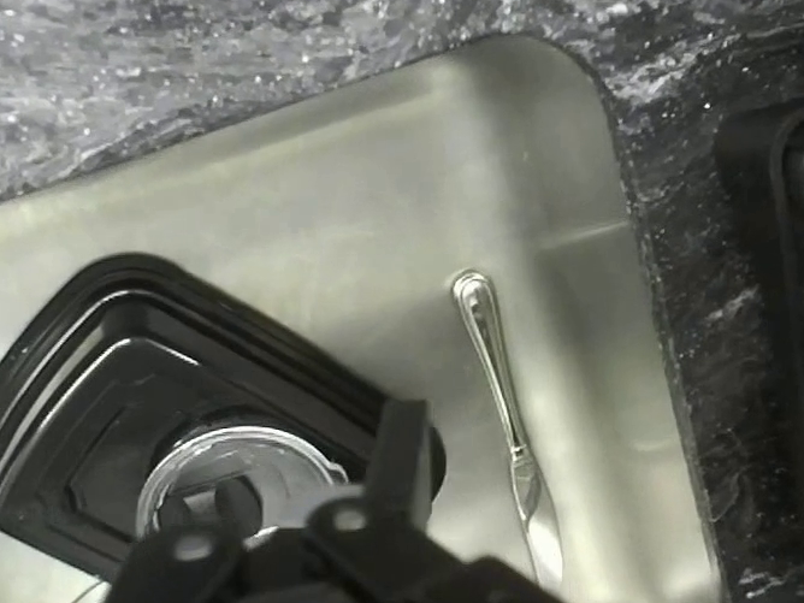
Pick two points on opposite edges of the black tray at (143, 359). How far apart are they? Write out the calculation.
True size ≈ 13.9 cm
Opposite edges: (94, 574), (245, 304)
Size in the image = √((245 - 94)² + (574 - 304)²) = 309 px
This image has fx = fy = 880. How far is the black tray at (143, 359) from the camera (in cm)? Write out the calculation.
Depth = focal length · true size / size in the image = 880 · 13.9 / 309 = 39.6 cm
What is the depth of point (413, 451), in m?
0.136
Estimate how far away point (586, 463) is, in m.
0.516
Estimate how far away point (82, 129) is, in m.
0.259
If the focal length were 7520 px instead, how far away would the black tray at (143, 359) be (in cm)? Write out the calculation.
Depth = focal length · true size / size in the image = 7520 · 13.9 / 309 = 338.3 cm
